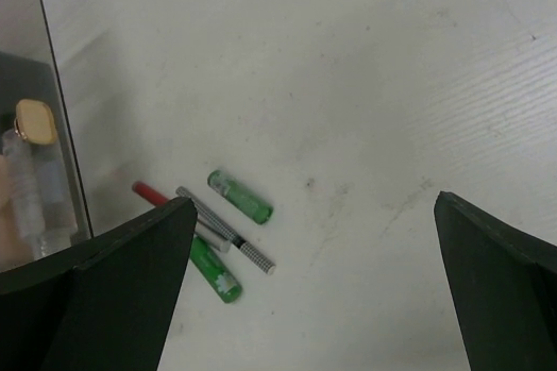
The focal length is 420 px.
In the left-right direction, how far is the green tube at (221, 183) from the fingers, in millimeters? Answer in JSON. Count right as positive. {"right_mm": -94}
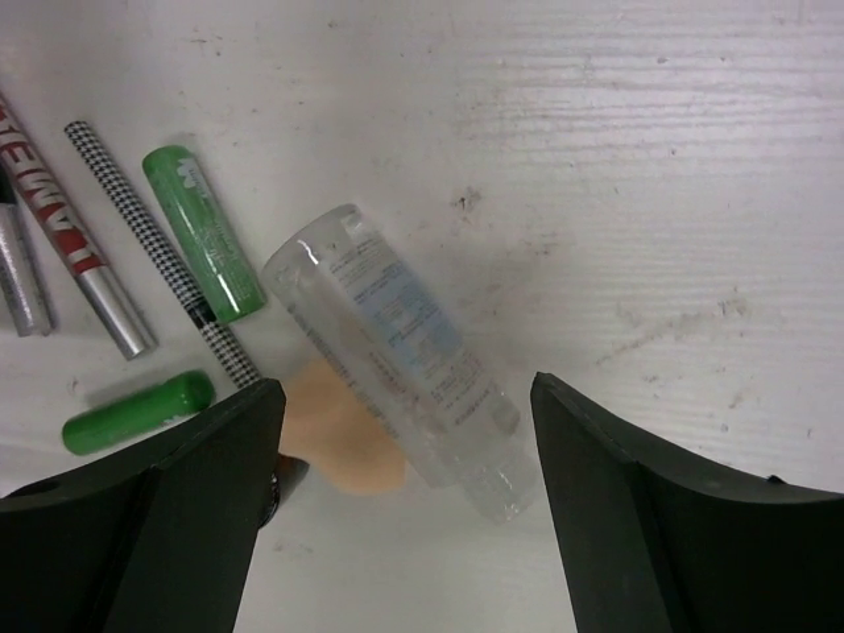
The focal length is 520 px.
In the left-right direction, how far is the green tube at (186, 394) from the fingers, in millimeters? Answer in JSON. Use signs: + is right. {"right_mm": -90}
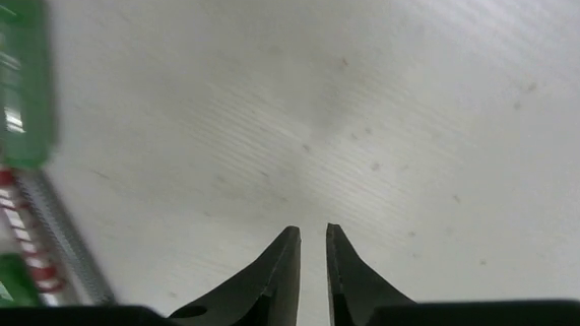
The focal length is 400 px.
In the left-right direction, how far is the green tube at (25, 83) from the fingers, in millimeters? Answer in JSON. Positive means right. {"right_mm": -115}
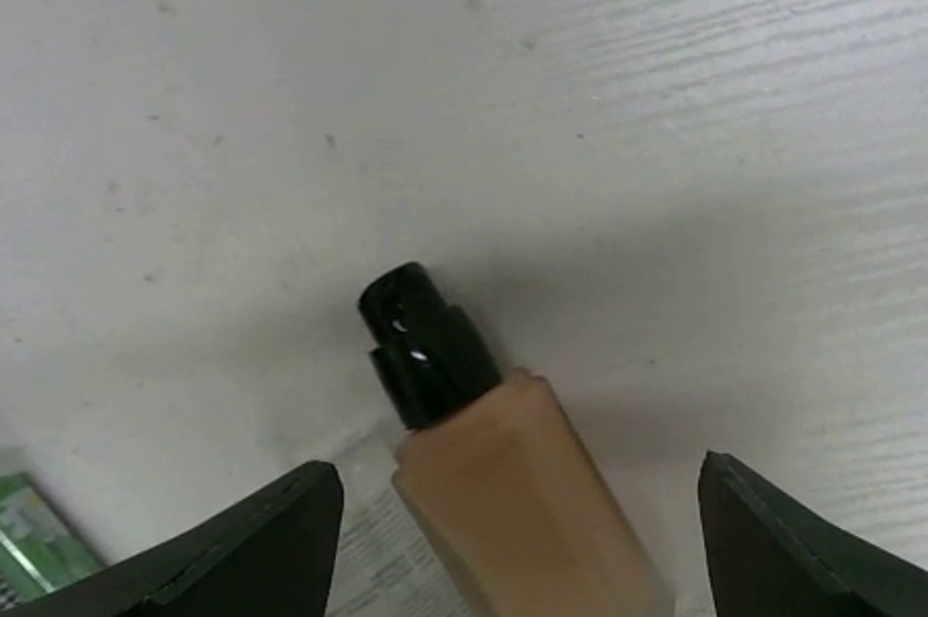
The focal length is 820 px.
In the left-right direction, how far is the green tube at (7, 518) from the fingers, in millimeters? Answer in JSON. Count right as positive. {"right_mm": -135}
